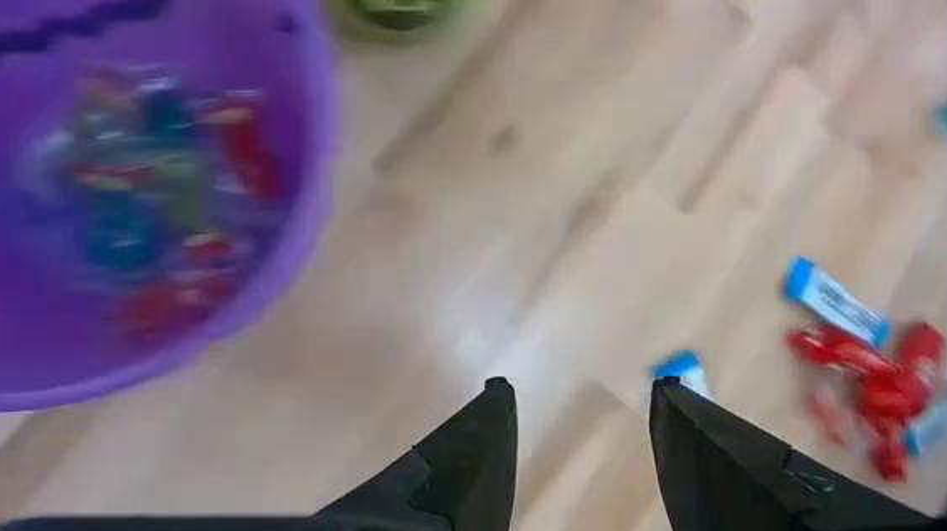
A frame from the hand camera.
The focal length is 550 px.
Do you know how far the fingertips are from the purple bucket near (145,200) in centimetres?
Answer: 25.7
